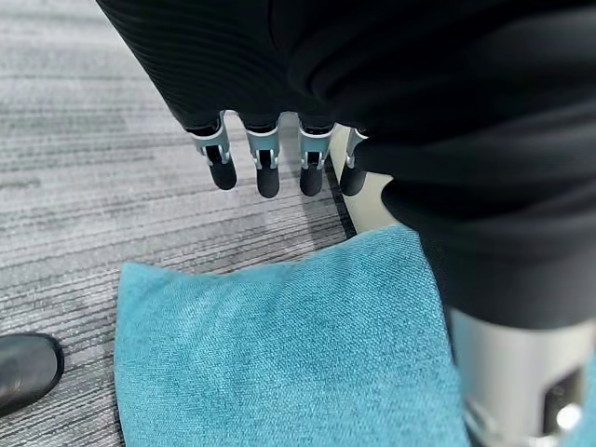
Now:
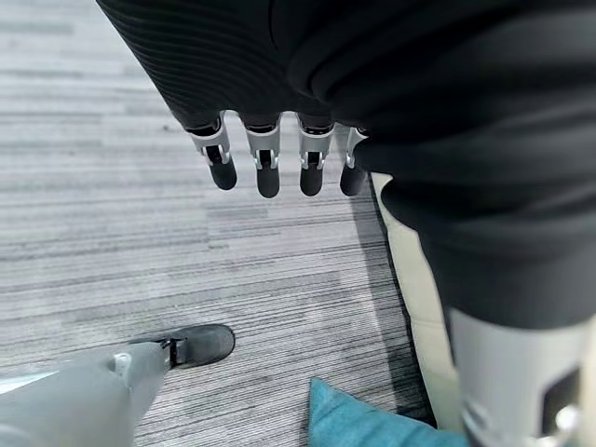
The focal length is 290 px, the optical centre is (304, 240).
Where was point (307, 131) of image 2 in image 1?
on the gripper
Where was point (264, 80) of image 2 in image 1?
on the gripper
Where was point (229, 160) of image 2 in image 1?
on the gripper
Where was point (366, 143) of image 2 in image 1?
on the gripper
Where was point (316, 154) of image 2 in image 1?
on the gripper
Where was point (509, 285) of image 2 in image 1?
on the gripper
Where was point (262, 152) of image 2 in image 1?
on the gripper
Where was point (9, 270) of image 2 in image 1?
out of view
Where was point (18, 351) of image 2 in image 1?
out of view
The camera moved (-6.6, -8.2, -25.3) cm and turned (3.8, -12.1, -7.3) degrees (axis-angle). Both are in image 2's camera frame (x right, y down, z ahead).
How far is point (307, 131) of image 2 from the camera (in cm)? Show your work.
Same point in image 1: it moves with the camera, so can't triangulate
Estimated depth ≈ 15.1 cm
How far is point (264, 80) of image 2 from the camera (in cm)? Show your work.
Same point in image 1: it moves with the camera, so can't triangulate
Estimated depth ≈ 8.5 cm
